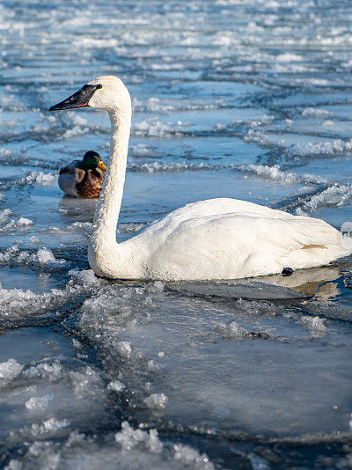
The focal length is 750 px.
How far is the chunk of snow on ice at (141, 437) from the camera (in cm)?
286.7
